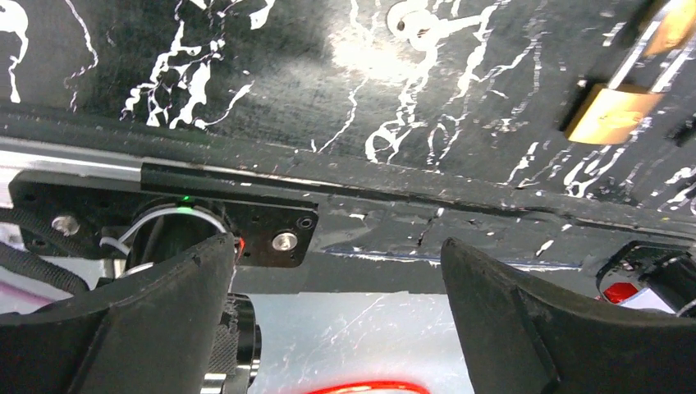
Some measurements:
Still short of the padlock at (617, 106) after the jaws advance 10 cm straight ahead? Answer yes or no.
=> yes
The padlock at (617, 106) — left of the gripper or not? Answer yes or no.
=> no
